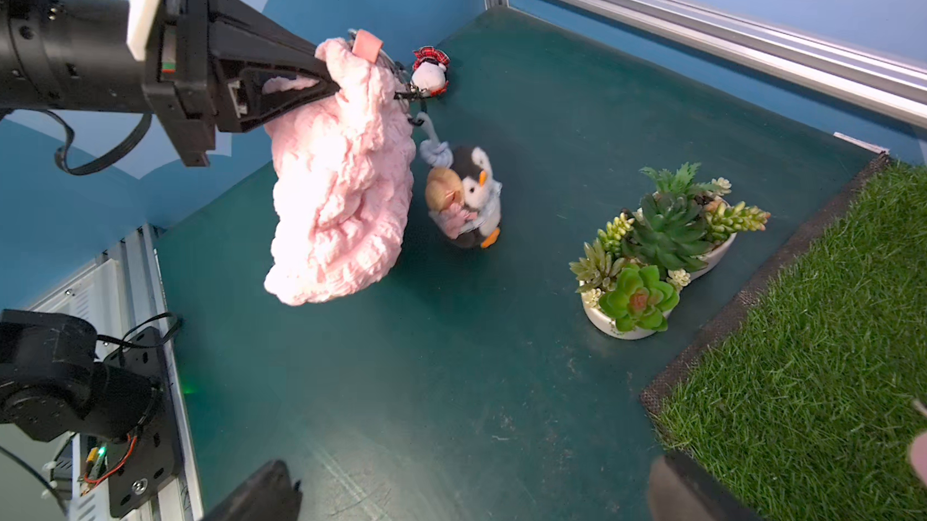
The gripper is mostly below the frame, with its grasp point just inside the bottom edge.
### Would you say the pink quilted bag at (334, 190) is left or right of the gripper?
Left

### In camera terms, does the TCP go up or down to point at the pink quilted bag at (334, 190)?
Up

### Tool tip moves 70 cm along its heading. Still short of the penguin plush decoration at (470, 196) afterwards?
No

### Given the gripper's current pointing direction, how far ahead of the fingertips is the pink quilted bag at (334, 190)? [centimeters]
16.5 cm

